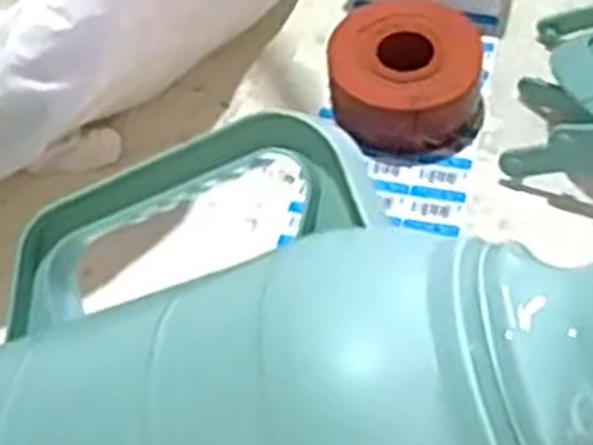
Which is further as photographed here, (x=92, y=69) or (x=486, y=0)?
(x=486, y=0)

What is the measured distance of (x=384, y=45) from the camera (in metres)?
0.640

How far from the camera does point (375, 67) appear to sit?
2.083ft

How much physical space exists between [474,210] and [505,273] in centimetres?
29.9

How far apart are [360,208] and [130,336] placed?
0.091m

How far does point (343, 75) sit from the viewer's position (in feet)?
2.073

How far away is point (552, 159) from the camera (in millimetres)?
608

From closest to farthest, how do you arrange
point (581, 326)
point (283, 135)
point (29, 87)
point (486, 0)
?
point (581, 326) → point (283, 135) → point (29, 87) → point (486, 0)

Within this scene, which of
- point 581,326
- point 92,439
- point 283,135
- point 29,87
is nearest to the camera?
point 581,326

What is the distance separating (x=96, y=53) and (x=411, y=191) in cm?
20.9

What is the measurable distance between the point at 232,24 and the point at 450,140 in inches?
6.70

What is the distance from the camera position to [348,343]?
0.324 meters

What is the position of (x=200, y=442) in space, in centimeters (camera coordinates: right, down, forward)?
(-2.9, 6.7, 31.2)

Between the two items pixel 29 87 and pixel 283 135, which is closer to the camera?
pixel 283 135

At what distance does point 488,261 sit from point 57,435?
15.3 centimetres

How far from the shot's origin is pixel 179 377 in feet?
1.060

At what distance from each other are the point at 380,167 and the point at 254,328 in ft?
1.112

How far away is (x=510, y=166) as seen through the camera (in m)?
0.615

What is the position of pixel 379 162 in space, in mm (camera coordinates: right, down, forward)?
(53, -38, 643)

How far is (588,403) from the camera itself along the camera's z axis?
0.992 ft

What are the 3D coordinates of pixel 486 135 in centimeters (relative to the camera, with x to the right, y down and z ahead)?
(12.3, -5.6, 64.6)

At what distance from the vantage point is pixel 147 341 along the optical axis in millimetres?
346

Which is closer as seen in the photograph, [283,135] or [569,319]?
[569,319]
